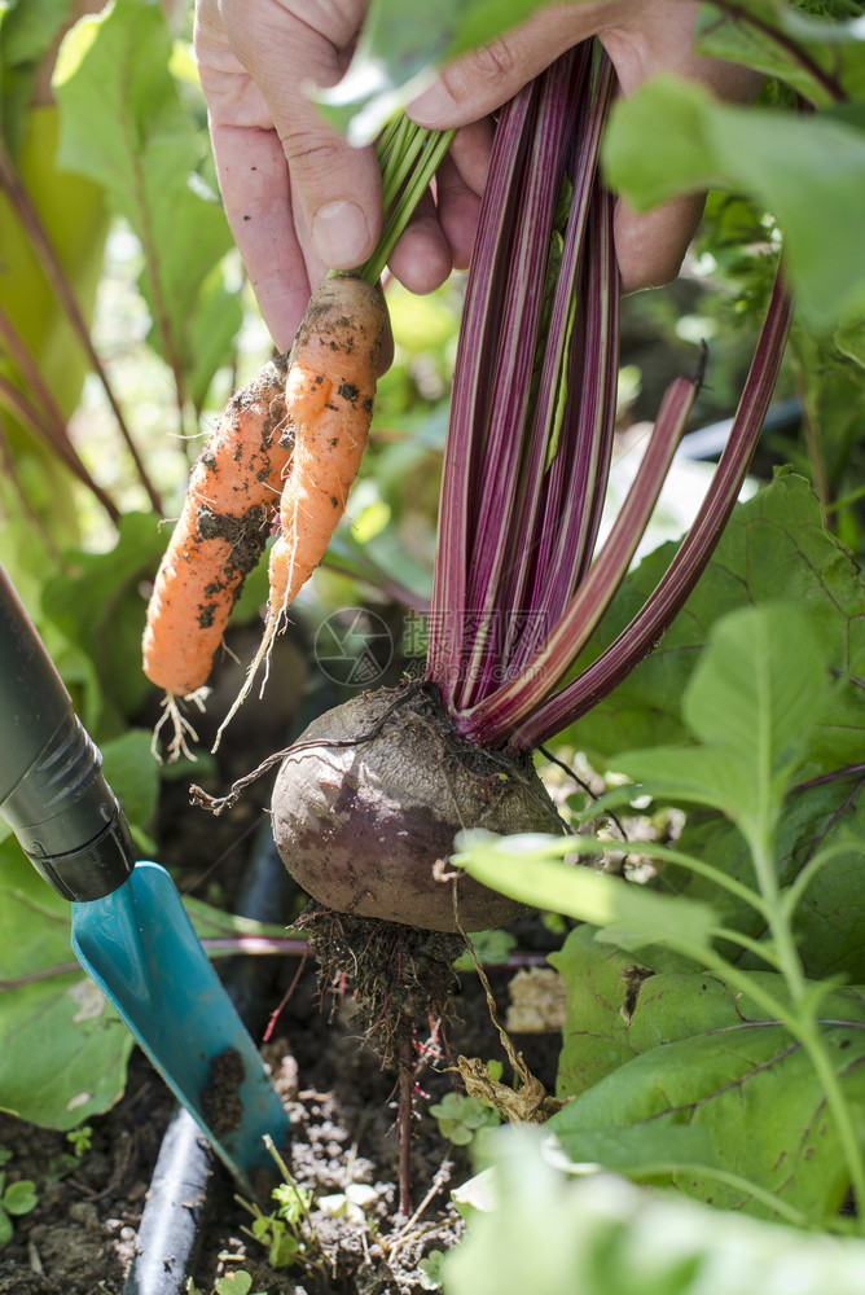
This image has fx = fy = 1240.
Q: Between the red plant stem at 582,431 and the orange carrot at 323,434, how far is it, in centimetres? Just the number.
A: 7.6
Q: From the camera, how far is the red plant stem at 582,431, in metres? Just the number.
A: 0.363
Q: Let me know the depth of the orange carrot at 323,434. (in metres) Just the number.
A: 0.365
